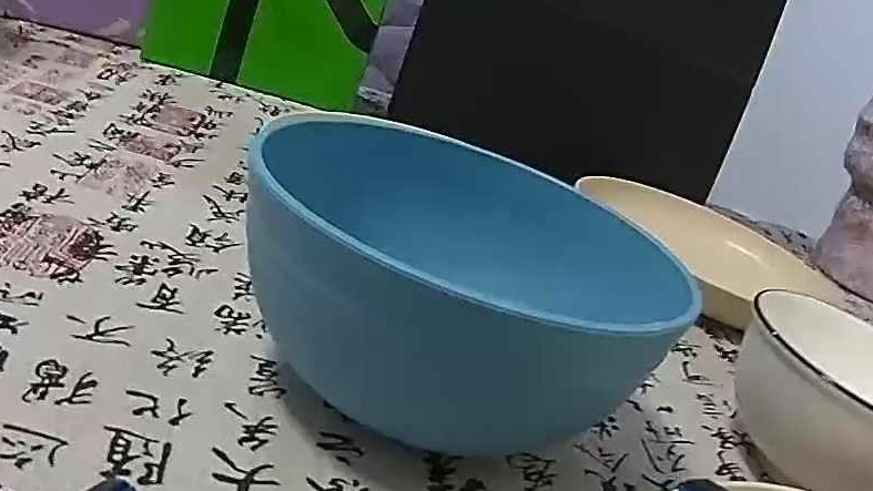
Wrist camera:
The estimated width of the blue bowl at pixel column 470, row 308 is 12.5 centimeters.
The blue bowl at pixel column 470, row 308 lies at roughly 20.4 centimeters from the camera.
